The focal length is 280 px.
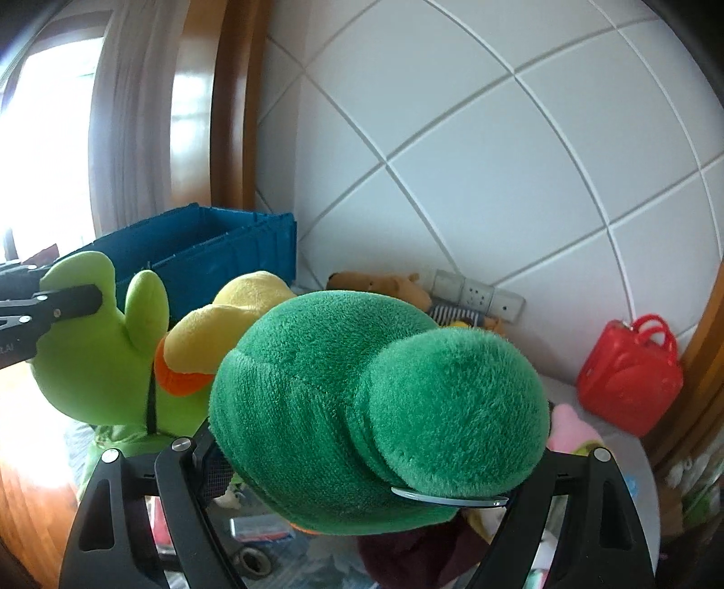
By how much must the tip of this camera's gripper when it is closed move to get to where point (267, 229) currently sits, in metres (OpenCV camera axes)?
(-0.181, -0.196, 0.398)

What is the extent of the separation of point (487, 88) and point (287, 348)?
716 millimetres

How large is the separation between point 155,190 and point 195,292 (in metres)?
1.359

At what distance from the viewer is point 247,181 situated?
0.768 metres

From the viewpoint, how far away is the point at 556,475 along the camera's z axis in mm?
55

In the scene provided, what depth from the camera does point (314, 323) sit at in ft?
0.237

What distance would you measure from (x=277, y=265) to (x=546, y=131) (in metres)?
0.696

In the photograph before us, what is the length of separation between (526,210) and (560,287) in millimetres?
213

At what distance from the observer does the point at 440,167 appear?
59.3 cm

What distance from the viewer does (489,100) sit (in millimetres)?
455

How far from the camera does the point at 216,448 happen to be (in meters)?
0.073

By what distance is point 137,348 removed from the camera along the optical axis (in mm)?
162

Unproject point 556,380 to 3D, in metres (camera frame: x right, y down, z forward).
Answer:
(0.593, 0.210, 0.653)

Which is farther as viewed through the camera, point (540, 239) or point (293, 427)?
point (540, 239)

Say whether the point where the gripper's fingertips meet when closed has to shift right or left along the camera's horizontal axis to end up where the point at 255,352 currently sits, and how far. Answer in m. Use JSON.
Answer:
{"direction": "left", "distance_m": 0.028}

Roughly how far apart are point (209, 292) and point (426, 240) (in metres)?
0.530

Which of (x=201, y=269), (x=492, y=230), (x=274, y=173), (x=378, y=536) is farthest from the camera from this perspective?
(x=274, y=173)

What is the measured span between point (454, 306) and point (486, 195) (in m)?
0.300

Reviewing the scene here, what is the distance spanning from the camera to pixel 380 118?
1.943 ft

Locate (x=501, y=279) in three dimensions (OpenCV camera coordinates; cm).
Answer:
(36.7, -7.6, 64.1)

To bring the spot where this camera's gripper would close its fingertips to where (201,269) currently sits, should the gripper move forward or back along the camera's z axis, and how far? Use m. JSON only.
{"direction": "forward", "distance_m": 0.272}

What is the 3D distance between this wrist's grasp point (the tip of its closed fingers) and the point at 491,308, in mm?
648

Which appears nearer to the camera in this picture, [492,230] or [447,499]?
[447,499]

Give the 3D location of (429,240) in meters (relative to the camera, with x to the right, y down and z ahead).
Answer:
(0.187, -0.177, 0.691)

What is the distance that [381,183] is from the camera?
0.679 meters

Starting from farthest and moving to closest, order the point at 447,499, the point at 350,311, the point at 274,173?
the point at 274,173
the point at 350,311
the point at 447,499

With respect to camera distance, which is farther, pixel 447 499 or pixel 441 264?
pixel 441 264
